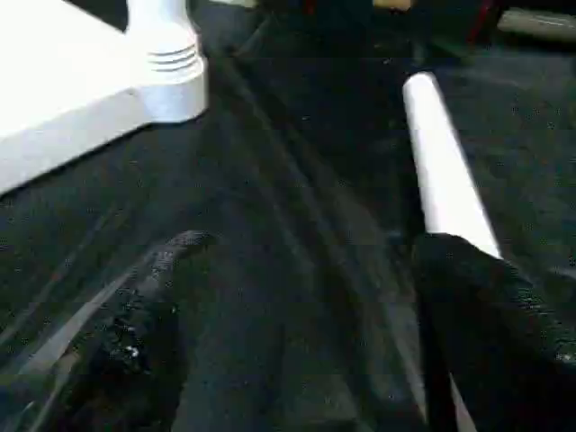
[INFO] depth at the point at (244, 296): 191 mm
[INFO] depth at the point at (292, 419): 143 mm
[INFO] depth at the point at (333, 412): 154 mm
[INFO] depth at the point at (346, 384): 163 mm
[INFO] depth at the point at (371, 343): 176 mm
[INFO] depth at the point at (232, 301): 189 mm
